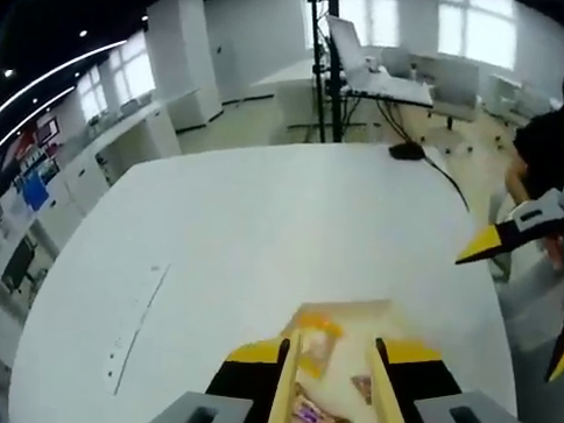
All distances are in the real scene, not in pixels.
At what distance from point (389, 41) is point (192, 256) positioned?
4325 mm

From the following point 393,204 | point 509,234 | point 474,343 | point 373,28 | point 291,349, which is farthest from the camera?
point 373,28

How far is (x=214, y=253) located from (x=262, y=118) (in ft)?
10.908

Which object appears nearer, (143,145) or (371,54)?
(143,145)

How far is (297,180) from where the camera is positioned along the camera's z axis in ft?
1.880

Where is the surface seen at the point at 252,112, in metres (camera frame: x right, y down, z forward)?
(-0.540, -1.631, 3.842)

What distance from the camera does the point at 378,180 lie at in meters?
0.516

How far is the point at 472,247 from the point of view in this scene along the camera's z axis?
172 millimetres

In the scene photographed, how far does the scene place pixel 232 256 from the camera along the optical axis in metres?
0.425

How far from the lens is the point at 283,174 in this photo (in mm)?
605

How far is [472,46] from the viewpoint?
100.07 inches

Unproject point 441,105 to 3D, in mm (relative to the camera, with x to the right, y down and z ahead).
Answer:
(1503, -1111, 1906)

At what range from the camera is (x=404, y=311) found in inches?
10.96

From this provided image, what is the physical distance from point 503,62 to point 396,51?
2126 mm

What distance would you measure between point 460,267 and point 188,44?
425.9 cm

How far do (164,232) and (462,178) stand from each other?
201.8cm

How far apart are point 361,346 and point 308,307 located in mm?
84

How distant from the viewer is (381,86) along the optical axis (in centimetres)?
66.3

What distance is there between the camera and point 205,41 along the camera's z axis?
3358 millimetres

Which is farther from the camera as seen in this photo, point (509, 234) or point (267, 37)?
point (267, 37)

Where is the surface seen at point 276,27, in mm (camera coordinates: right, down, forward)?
(-268, -3157, 3371)

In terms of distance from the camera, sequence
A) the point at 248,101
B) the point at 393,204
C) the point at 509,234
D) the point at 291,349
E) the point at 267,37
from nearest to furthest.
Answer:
1. the point at 291,349
2. the point at 509,234
3. the point at 393,204
4. the point at 267,37
5. the point at 248,101
